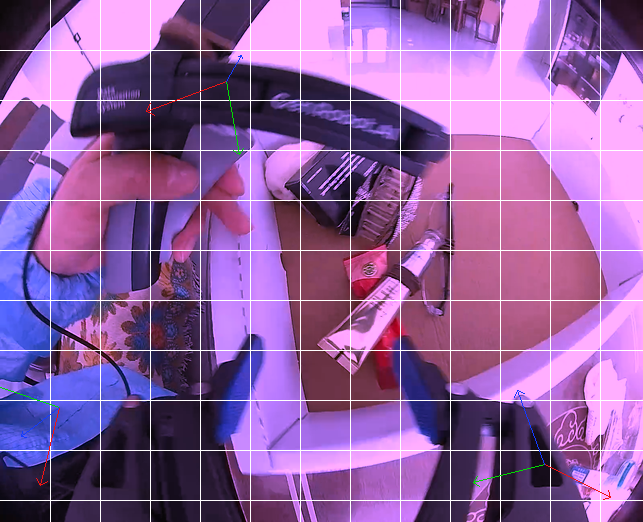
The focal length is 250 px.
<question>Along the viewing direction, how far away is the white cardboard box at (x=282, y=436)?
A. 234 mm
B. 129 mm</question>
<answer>B</answer>
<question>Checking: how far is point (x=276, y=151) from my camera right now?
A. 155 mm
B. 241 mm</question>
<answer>B</answer>
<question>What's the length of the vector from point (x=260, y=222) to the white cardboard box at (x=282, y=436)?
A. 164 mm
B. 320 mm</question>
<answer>A</answer>
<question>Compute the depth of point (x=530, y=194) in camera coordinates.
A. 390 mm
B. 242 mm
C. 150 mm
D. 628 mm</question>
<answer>B</answer>
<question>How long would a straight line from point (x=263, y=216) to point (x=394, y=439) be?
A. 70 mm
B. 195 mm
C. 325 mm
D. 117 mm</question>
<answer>B</answer>
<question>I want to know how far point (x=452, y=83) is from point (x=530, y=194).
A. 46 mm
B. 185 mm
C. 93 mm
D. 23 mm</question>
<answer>B</answer>
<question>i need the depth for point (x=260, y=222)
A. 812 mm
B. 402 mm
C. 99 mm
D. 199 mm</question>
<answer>D</answer>
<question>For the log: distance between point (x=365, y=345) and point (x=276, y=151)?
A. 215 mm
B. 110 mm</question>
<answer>A</answer>
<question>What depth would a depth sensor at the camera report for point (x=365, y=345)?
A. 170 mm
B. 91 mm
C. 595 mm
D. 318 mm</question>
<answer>A</answer>
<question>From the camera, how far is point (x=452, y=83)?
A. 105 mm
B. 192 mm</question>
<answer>B</answer>
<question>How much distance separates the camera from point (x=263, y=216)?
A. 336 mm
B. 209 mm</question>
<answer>B</answer>
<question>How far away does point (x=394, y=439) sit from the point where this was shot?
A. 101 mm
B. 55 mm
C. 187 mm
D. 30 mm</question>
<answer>A</answer>
